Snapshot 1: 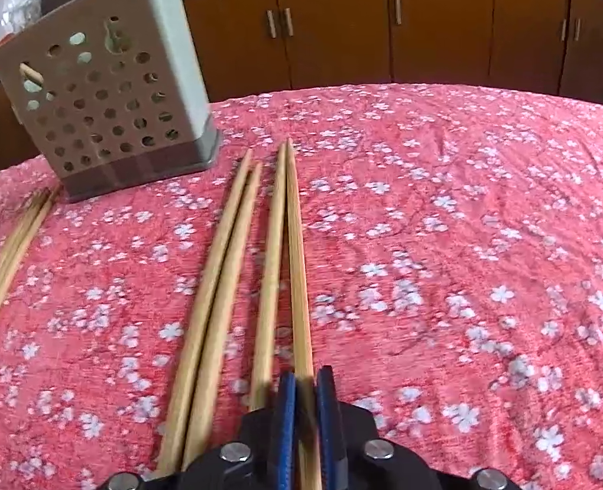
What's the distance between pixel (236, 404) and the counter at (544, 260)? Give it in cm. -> Somewhere around 15.4 centimeters.
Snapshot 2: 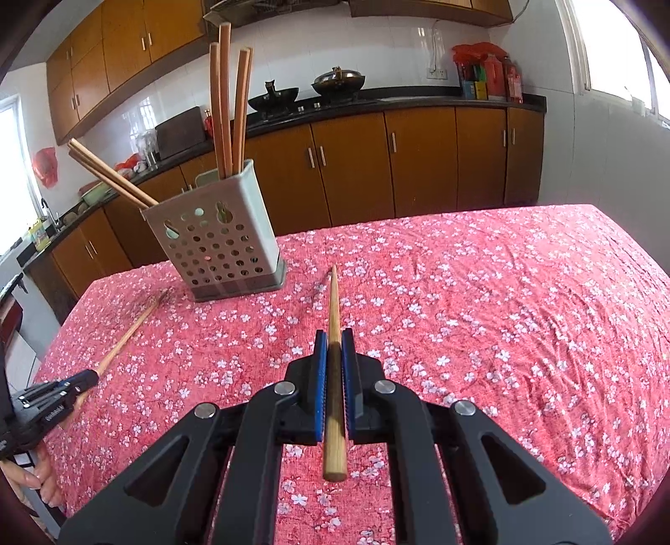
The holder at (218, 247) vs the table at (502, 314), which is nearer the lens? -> That's the table.
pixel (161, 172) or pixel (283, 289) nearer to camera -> I'd say pixel (283, 289).
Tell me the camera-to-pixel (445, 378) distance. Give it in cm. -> It's roughly 17.5 centimeters from the lens.
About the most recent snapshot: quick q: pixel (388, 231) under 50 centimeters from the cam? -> yes
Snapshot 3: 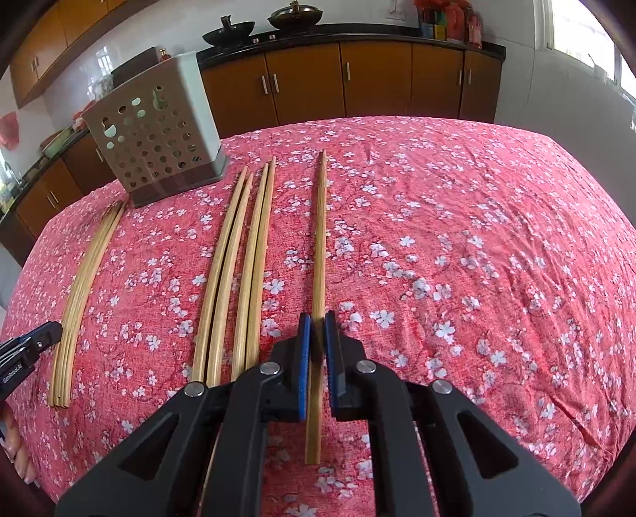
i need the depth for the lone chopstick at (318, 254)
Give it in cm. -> It's 15.7 centimeters away.
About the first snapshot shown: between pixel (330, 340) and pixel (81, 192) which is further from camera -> Pixel (81, 192) is farther.
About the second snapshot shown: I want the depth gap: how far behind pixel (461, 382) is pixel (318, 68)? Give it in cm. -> Around 117.2 centimeters, I think.
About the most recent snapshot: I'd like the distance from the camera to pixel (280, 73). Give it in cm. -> Roughly 96.0 centimeters.
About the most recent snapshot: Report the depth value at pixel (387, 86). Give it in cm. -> Depth: 107.4 centimeters.
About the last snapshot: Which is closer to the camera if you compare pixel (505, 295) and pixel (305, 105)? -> It looks like pixel (505, 295) is nearer.
